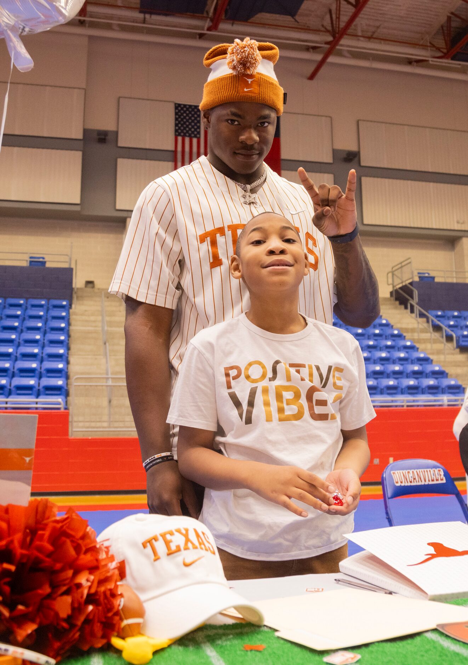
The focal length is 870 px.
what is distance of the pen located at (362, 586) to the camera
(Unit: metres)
1.547 metres
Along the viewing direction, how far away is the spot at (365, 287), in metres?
2.137 metres
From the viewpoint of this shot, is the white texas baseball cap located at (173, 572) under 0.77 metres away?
no
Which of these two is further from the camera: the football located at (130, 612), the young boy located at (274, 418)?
the young boy
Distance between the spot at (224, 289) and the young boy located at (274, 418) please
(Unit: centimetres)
38.7 centimetres
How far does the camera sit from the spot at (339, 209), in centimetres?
197.1 centimetres
